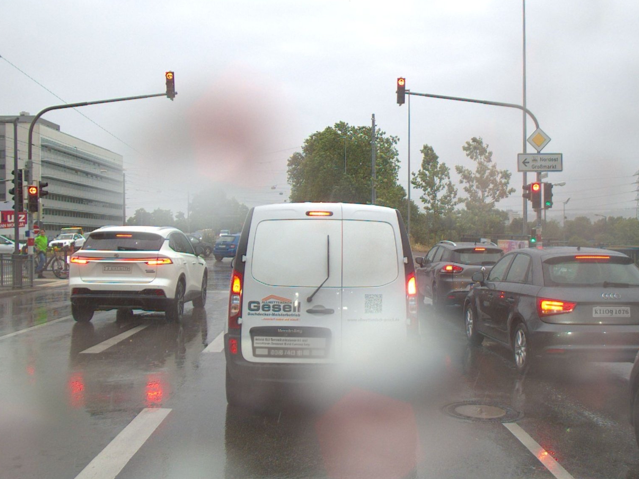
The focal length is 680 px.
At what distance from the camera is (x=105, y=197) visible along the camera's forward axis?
1130cm

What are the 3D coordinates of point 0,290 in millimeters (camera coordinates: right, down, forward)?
(-8307, 1268, 18084)

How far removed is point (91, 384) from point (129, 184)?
3.13 meters

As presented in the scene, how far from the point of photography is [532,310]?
7.44 m

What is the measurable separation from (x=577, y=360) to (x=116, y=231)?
775 cm

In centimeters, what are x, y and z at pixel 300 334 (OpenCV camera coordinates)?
(-16, 76, 574)

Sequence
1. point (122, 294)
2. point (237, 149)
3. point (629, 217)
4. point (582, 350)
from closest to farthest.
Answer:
point (237, 149) → point (582, 350) → point (122, 294) → point (629, 217)

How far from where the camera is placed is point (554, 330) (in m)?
7.17

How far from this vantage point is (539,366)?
7.23 meters

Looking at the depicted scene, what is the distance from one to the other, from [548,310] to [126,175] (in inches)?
284

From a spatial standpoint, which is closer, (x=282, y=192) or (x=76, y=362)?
(x=282, y=192)

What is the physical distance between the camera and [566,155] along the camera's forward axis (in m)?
22.8

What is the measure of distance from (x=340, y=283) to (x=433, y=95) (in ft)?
60.4

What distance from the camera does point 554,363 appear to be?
285 inches

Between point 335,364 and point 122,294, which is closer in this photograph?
point 335,364

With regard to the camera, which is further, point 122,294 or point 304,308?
point 122,294

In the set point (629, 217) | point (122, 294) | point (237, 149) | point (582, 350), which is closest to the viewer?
point (237, 149)

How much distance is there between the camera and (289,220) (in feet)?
19.1

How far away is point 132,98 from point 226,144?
60.6ft

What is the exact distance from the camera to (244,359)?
5742mm

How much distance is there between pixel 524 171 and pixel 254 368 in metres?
19.0

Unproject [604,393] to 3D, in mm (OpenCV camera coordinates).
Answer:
(3010, 1557, 7128)

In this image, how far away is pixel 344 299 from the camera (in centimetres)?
576
